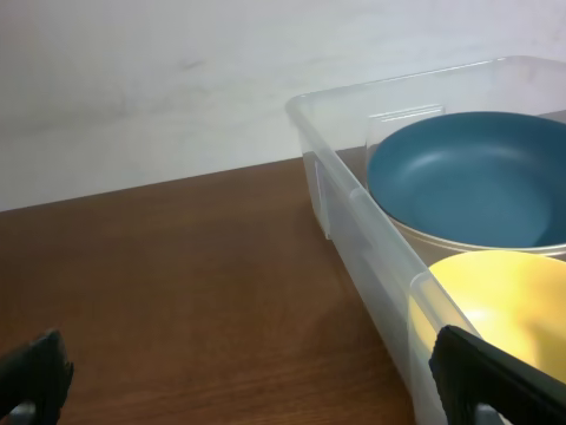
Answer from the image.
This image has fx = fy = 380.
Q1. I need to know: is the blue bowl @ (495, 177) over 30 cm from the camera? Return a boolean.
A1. true

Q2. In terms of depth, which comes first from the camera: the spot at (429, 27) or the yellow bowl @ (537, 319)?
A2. the yellow bowl @ (537, 319)

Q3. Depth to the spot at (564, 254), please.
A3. around 27.9 cm

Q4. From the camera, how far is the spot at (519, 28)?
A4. around 58.7 cm

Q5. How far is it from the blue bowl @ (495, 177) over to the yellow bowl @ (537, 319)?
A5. around 18.7 cm

